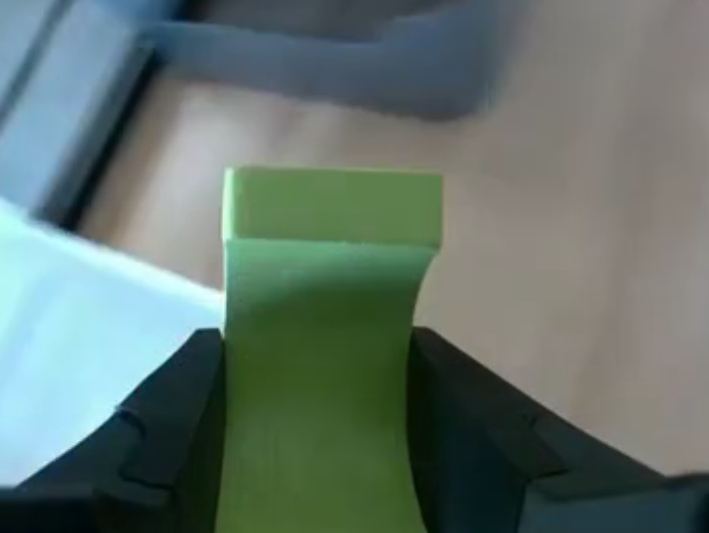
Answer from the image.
Input: is the spot at [565, 24] nearer to camera compared to the light green block seen at [324, 384]
Output: No
Input: Report the depth value at the spot at [406, 337]. In inches, please.
Output: 3.7
Input: If I'm looking through this camera, how far away is the spot at [14, 148]? In inches, please.
Output: 69.0
